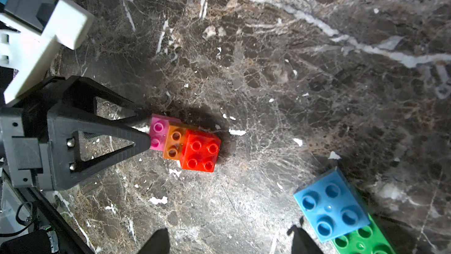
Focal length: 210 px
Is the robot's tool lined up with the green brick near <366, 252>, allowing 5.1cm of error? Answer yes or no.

no

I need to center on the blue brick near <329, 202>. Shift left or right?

right

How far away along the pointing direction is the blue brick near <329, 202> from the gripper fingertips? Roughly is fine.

3cm

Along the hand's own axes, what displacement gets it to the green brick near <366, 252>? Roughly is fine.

right 9cm, then down 4cm, then forward 2cm

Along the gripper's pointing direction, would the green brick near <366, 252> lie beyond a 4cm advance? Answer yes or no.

no

